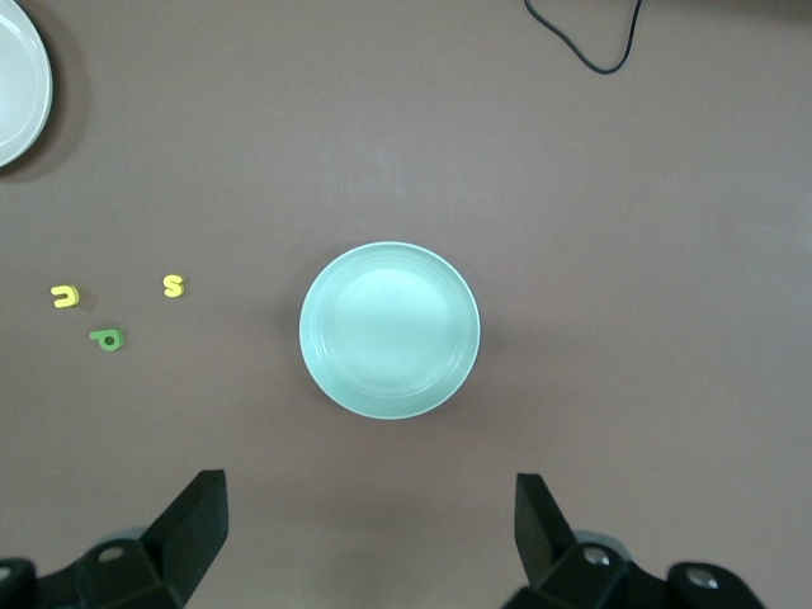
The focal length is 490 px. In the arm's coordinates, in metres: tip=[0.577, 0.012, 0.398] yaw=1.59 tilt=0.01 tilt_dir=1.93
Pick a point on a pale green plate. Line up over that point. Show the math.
Pale green plate: at (391, 329)
Going straight down, the gripper lands at: (392, 319)
Offset right in the picture ≈ -0.001 m
Offset up in the picture ≈ -0.011 m
Picture right, in the arm's axes = (cos(yaw), sin(yaw)) = (cos(1.59), sin(1.59)) = (-0.019, 1.000)
Picture up, in the arm's axes = (-sin(yaw), cos(yaw)) = (-1.000, -0.019)
Move = offset right · picture right + offset up · picture up = -0.001 · (-0.019, 1.000) + (-0.011) · (-1.000, -0.019) = (0.011, -0.001) m
Goal = tip + move = (0.577, 0.012) + (0.011, -0.001) = (0.588, 0.011) m
Distance to move = √(0.011² + (-0.001)²) = 0.011 m
Lined up to begin with (within 0.02 m)? 0.011 < 0.02, so yes
